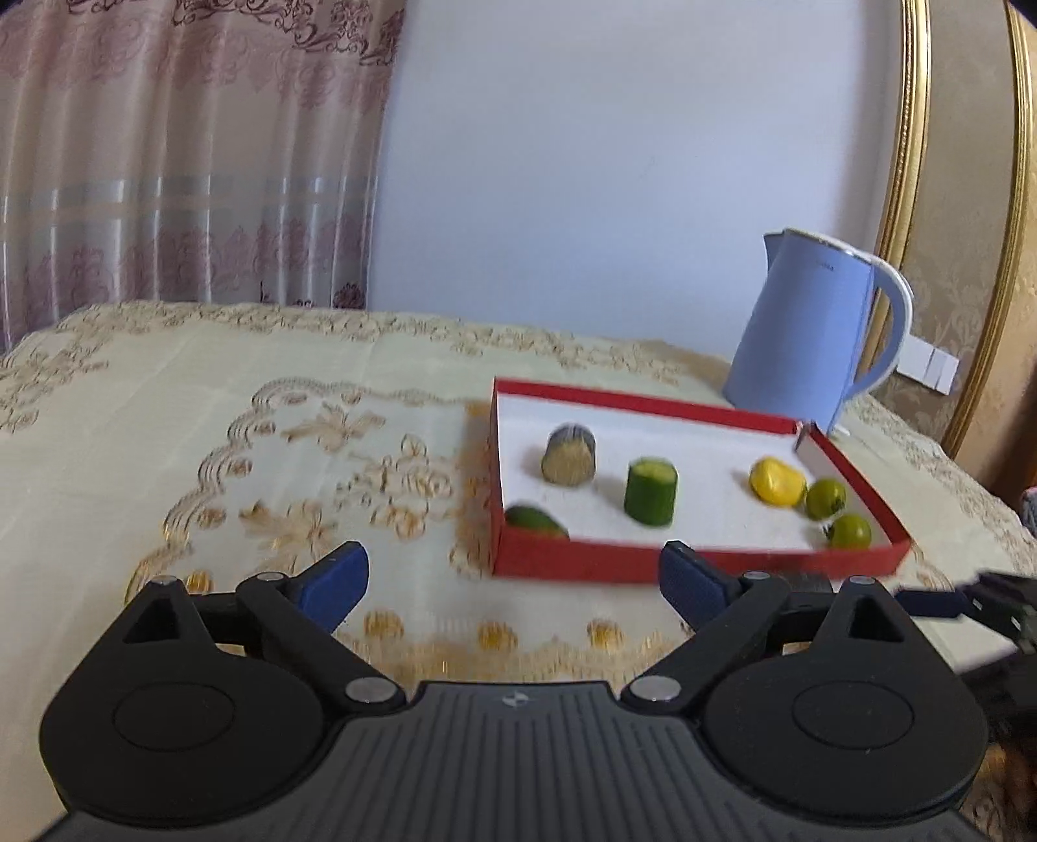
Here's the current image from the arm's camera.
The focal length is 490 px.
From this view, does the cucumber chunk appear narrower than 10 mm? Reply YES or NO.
NO
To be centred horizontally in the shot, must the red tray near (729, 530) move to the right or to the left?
left
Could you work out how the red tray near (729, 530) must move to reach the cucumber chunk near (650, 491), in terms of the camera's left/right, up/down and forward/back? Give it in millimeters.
left 66 mm; up 32 mm; back 21 mm
